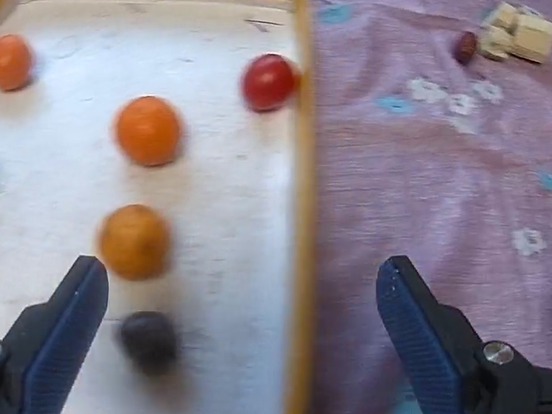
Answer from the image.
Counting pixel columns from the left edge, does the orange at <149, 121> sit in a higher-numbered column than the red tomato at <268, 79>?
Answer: No
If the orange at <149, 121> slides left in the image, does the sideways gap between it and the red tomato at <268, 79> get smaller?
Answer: No
